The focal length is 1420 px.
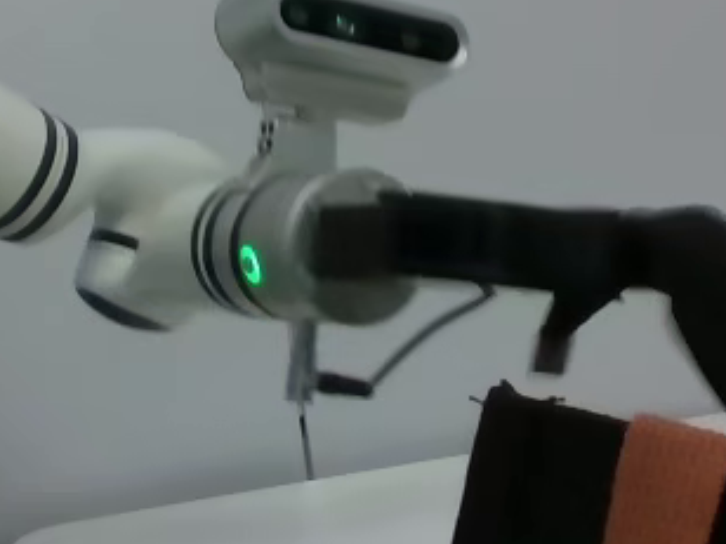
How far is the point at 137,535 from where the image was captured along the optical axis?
832 mm

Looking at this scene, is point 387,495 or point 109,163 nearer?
point 109,163

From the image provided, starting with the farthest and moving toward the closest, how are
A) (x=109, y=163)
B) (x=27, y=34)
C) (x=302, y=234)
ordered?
(x=27, y=34) → (x=109, y=163) → (x=302, y=234)

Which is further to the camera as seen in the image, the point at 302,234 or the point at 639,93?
the point at 639,93

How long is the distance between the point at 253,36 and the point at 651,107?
480 mm

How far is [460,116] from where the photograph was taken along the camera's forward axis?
886 mm

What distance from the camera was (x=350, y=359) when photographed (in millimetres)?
905

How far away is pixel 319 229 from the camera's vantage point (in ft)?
1.515

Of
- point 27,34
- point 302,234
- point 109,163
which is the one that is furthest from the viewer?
point 27,34

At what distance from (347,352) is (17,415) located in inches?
8.21

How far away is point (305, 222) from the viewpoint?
473 millimetres

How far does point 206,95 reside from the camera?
0.855 m

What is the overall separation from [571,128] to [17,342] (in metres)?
0.369

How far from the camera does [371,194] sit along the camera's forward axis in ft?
1.503

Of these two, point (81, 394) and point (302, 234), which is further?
point (81, 394)

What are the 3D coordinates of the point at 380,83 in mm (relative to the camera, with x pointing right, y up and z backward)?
(6, 67, -502)

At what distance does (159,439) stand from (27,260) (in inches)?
5.51

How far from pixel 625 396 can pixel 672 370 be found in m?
0.035

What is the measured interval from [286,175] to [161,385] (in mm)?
407

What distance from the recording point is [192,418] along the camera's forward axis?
2.933ft

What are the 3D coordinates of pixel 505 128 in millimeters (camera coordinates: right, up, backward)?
(89, 90, -893)

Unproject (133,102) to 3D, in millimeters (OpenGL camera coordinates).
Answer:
(-138, 102, -848)

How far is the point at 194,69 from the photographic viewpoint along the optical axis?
85.1 centimetres
